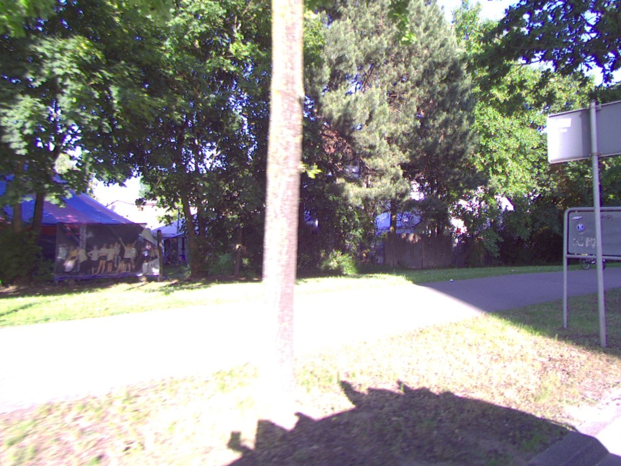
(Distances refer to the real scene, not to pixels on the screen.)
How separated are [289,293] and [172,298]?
2.31m

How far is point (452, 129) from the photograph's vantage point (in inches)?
776

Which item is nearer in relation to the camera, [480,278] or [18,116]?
[18,116]

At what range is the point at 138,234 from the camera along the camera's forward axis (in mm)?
15681

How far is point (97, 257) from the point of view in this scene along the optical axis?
14623mm

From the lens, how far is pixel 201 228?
1745 centimetres

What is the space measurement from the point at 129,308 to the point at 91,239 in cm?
815

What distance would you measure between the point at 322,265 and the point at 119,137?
10417mm

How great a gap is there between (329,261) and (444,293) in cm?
1106

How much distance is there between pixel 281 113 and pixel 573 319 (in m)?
6.68

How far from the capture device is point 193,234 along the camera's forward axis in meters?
16.7

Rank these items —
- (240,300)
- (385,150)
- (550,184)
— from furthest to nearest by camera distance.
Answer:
(550,184)
(385,150)
(240,300)

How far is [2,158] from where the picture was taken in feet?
31.6

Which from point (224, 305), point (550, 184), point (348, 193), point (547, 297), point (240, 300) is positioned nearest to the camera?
point (224, 305)

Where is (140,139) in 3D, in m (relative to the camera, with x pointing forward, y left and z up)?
(13.98, 5.01, 2.65)

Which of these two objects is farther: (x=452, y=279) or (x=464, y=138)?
(x=464, y=138)

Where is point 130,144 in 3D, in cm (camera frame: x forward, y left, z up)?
(1304, 497, 235)

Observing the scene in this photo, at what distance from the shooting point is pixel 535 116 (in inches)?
1003

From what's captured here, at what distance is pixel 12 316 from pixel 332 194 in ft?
44.6

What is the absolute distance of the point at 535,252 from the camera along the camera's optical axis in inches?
1253

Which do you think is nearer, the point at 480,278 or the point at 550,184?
the point at 480,278

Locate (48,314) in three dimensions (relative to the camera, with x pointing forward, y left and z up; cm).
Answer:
(660, 367, -110)

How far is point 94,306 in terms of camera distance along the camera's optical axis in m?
7.41
